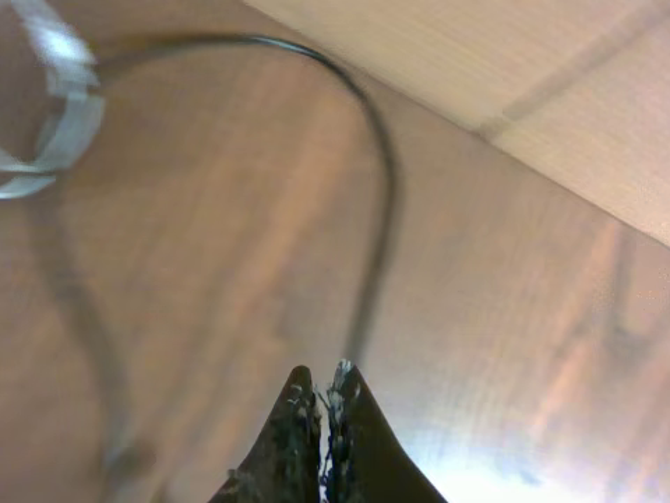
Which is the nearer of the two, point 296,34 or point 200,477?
point 200,477

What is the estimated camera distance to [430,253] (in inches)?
11.36

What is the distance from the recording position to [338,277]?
0.273 m

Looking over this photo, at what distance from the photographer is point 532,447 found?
28.3 centimetres

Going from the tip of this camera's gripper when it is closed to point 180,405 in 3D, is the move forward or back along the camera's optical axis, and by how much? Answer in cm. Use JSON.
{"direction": "forward", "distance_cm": 14.8}

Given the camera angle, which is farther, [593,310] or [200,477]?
[593,310]

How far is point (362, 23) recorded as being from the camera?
258mm

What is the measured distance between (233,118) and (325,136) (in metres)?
0.058

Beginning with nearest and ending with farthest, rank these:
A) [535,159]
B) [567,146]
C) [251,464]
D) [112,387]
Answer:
[251,464]
[112,387]
[567,146]
[535,159]

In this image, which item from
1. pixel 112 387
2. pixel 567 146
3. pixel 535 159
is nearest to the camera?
pixel 112 387

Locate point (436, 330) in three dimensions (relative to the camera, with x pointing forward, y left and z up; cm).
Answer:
(28.2, -6.2, -4.8)

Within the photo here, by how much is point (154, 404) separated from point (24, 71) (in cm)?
20.3

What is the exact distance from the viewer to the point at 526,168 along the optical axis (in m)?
0.313

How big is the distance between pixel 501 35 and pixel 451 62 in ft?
0.114

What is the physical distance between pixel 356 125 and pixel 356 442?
248 mm

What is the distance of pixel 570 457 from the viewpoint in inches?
11.30

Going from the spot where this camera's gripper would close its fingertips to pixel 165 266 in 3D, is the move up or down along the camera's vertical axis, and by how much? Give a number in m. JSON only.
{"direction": "up", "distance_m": 0.026}

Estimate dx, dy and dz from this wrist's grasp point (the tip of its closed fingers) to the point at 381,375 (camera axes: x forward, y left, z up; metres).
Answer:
(0.175, -0.031, -0.039)

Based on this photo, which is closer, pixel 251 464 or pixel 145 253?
pixel 251 464

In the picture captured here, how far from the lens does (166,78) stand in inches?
10.60

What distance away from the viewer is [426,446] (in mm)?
268

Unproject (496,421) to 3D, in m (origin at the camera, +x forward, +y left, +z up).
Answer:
(0.280, -0.099, -0.104)

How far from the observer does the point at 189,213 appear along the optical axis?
260 millimetres

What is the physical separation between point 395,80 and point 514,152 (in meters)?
0.094

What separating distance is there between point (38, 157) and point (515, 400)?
31.7cm

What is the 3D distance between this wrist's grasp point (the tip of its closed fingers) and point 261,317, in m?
0.169

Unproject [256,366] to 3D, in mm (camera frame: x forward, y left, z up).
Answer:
(255, 45, -65)
